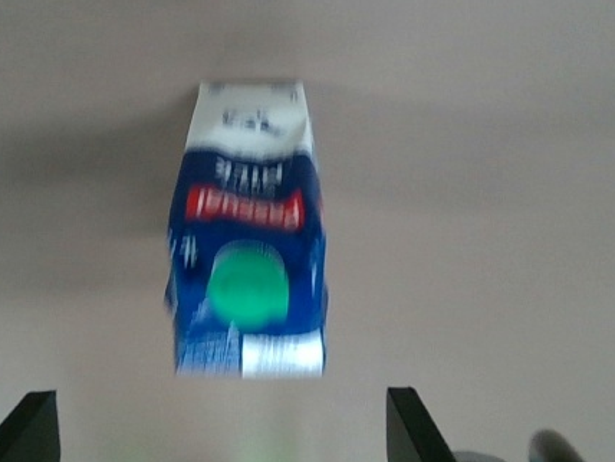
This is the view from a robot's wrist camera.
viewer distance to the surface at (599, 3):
38.8 cm.
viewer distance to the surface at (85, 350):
50.6 cm.
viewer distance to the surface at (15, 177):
41.0 cm.
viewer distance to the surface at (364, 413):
58.1 cm.
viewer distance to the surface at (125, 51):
36.9 cm.
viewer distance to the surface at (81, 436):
56.5 cm.
